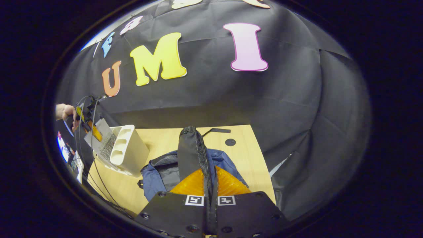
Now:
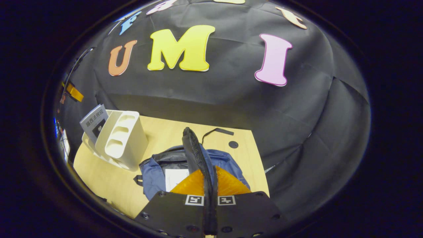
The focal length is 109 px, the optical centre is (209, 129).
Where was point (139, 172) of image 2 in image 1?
[141, 177]
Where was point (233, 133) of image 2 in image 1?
[230, 131]
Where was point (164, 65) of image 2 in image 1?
[149, 79]
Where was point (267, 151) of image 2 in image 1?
[273, 143]
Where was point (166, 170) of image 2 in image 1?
[163, 173]
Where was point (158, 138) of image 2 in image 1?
[157, 146]
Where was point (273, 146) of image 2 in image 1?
[277, 137]
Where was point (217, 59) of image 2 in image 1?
[192, 61]
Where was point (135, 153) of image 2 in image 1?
[138, 161]
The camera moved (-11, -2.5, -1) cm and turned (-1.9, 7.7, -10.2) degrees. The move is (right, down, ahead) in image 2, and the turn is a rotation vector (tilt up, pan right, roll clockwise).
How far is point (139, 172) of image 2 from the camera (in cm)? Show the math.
Same point in image 1: (141, 177)
Lens distortion: too large to triangulate
Depth by eye ≈ 37.2 cm
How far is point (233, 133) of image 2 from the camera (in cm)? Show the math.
Same point in image 1: (230, 131)
Lens distortion: small
With the camera's turn undone = (230, 131) rotated by (1.9, -7.7, 10.2) degrees = (215, 130)
Disparity in x = 215 − 233 = -18 px
Pixels from centre = 215 − 209 = 6 px
Depth = (focal length × move right − pixels from centre × move ahead) / disparity = (109 × (-11) − 6 × (-1)) / (-18) = (-1199 − (-6)) / (-18) = -1193 / (-18) = 66.3 cm
